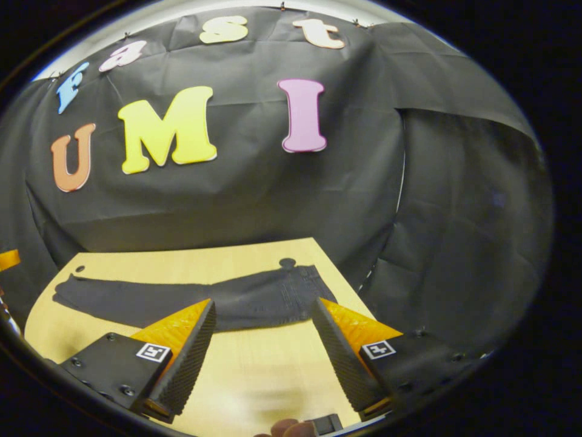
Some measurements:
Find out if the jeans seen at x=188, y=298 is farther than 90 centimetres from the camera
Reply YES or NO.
NO
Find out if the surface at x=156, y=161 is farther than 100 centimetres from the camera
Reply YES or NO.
NO
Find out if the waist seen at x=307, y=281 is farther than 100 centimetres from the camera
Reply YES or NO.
NO
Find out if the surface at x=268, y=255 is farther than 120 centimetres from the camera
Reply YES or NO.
NO
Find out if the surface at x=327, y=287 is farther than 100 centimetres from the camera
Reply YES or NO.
NO
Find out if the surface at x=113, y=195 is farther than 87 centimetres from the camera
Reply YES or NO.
NO
